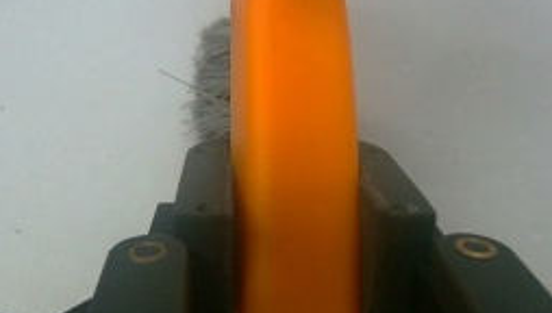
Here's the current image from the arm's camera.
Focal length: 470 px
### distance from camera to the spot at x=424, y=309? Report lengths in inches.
approximately 3.0 in

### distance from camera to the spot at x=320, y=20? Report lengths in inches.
approximately 3.2 in

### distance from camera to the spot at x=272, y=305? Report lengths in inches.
approximately 3.2 in

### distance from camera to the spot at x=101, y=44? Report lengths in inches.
approximately 7.0 in

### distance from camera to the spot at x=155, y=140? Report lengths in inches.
approximately 6.4 in

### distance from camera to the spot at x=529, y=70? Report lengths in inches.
approximately 5.3 in

